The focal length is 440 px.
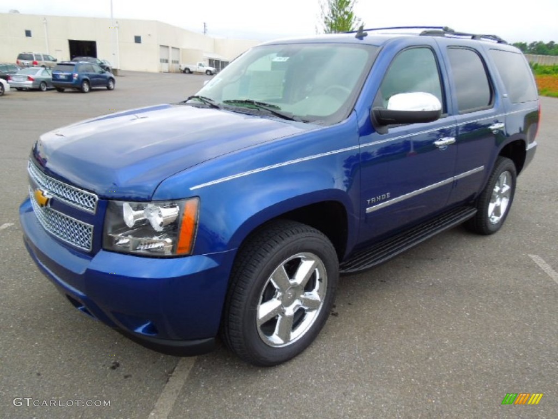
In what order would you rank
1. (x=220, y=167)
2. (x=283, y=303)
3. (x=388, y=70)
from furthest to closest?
(x=388, y=70)
(x=283, y=303)
(x=220, y=167)

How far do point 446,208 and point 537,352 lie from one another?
1.44 metres

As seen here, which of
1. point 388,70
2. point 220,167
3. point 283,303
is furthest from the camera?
point 388,70

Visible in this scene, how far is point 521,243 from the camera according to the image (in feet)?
15.0

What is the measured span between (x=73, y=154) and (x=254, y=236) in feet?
3.51

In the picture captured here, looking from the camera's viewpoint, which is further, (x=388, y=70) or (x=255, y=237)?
(x=388, y=70)

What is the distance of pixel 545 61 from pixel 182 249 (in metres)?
71.7

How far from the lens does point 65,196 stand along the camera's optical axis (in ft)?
7.50

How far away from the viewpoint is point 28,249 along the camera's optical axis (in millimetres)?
2689

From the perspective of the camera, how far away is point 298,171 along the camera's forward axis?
7.84 ft

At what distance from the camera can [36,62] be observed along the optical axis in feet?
124

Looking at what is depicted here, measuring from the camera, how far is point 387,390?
2.40m

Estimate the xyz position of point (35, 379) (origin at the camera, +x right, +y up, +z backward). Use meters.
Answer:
(-1.33, -0.92, -2.40)

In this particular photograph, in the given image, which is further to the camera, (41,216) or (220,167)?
(41,216)

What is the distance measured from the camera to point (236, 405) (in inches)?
89.9

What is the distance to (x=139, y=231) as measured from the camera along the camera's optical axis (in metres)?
2.06

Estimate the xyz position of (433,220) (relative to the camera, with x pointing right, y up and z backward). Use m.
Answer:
(1.36, -0.10, -3.88)

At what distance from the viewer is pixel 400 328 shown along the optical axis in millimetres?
2986

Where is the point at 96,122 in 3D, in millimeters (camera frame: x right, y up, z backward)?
(-1225, 584, -2965)

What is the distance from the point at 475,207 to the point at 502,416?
2.61 m

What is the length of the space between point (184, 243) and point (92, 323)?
1.35 metres

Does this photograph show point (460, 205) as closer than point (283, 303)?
No

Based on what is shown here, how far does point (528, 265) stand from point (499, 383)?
1934 millimetres
